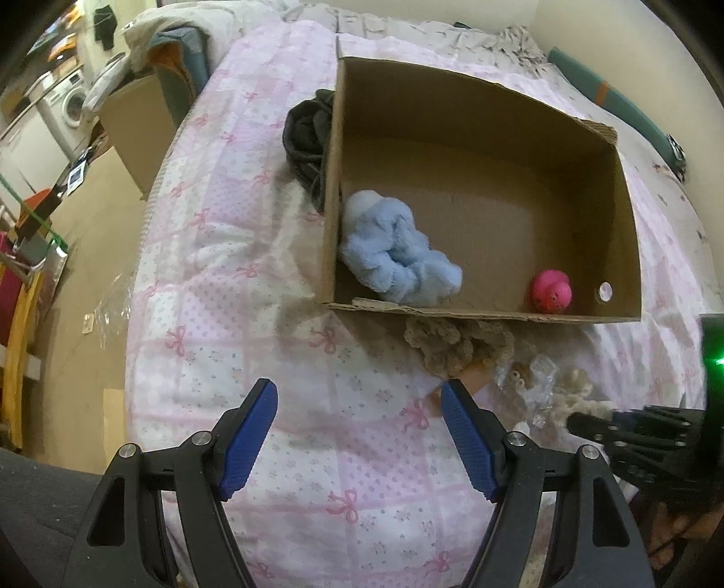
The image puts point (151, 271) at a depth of 0.240 m.
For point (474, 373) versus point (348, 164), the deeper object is point (348, 164).
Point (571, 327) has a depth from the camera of 0.220 m.
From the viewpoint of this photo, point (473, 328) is 0.180 m away.
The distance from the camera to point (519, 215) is 0.248 m.
